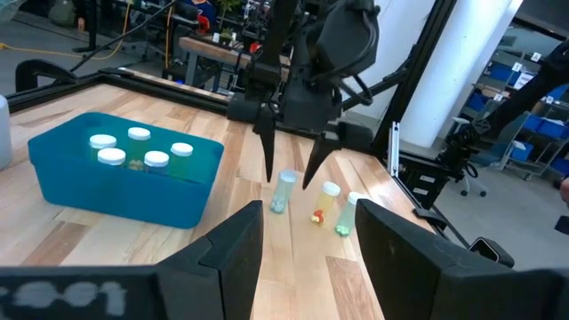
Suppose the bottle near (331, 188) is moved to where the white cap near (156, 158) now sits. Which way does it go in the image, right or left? Left
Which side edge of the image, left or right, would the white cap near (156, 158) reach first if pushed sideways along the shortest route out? Left
